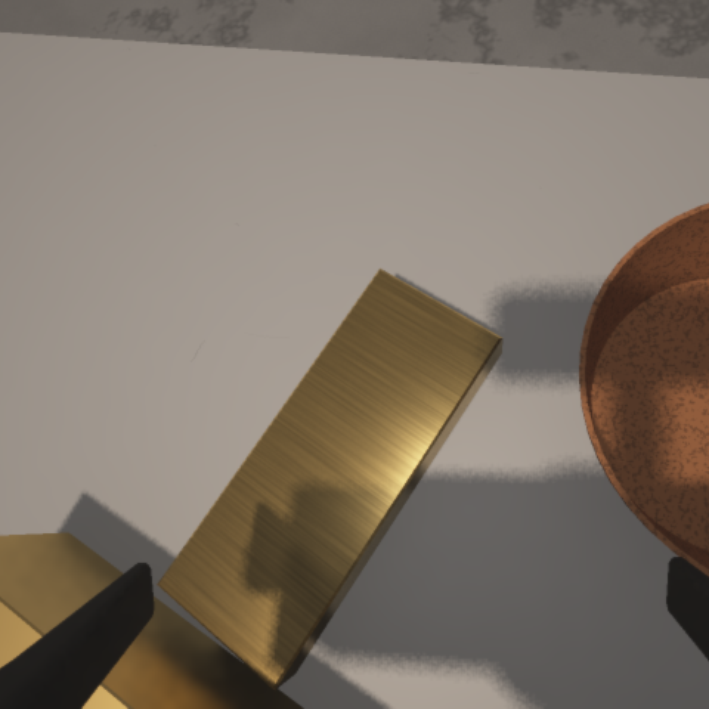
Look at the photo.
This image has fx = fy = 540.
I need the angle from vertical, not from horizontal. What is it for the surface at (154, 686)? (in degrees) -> 0°
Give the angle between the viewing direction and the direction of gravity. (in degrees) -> 22°
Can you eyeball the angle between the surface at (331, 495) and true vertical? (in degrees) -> 90°
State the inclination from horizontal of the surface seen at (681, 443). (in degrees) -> 0°
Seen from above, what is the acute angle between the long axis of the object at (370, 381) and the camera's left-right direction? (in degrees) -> 54°
